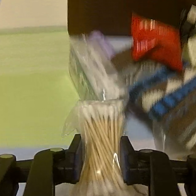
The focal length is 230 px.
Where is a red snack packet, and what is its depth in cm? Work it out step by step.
Location: (154, 40)
Endpoints: (152, 61), (162, 22)
Size in the image = sqrt((162 - 152)^2 + (61 - 22)^2) = 40 px
Real size: about 4.3 cm
Depth = focal length * real size / size in the image = 230 * 4.3 / 40 = 24.7 cm
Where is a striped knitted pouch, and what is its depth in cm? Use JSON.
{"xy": [182, 105], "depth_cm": 21.2}
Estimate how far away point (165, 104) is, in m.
0.213
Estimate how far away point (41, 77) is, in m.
0.277
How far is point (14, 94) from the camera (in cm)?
26.0
